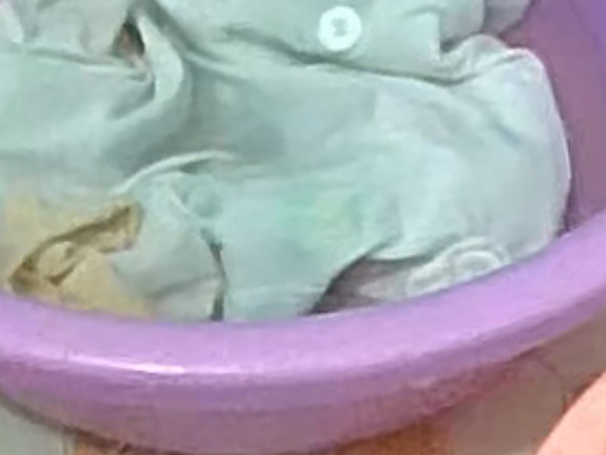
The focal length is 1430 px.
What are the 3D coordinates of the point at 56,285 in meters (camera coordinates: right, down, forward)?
(-0.094, 0.022, 0.546)

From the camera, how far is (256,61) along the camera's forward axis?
2.176ft

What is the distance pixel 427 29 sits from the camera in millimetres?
655

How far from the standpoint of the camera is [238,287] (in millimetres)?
584

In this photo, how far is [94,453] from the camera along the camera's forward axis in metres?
0.613

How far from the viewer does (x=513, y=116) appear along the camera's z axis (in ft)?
2.119

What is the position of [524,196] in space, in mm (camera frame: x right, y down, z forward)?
(93, -13, 605)

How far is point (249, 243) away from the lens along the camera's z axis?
57.7 cm

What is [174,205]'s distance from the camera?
596 millimetres

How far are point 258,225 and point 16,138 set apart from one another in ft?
0.351

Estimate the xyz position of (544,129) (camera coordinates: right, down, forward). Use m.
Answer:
(0.108, -0.044, 0.643)

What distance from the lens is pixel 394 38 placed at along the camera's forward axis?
0.656m

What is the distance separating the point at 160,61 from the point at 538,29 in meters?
0.199

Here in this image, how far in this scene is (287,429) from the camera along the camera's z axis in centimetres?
56.8
